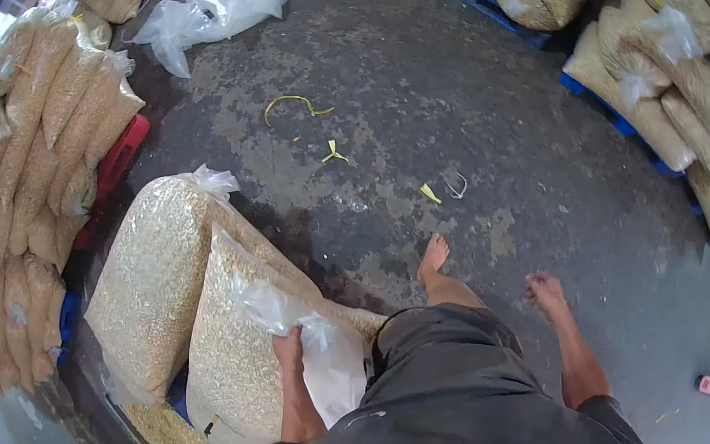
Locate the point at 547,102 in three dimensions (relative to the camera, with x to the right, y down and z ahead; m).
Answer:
(1.051, -0.688, 1.268)

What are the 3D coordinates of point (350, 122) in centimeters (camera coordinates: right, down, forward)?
(-2.7, -48.3, 136.9)

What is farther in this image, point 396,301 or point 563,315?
point 396,301

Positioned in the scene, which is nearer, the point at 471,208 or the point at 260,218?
the point at 471,208

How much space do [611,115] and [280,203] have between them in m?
2.02

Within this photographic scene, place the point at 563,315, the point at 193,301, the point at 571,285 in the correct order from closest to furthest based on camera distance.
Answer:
the point at 563,315, the point at 193,301, the point at 571,285

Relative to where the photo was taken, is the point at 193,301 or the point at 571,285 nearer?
the point at 193,301

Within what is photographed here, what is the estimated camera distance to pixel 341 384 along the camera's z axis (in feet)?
2.15

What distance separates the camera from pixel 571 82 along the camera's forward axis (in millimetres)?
1227

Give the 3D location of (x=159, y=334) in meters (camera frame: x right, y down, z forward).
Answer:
(-0.727, 0.394, 0.833)

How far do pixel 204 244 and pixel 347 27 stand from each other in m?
1.37

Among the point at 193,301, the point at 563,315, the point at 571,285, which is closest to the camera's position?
the point at 563,315

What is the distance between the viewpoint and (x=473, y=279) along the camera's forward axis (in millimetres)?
1275

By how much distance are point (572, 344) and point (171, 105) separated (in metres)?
2.22

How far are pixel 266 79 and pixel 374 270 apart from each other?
1.19 m

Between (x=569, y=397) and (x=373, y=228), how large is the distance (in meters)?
1.08

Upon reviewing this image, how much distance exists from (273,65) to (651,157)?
2.41m

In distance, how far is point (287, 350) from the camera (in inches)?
23.60

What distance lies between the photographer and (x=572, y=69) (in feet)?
3.23

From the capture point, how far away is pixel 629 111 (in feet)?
2.96

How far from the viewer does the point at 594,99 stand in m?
1.21

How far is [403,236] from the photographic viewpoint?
4.351 ft

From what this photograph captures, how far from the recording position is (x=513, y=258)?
4.065 feet
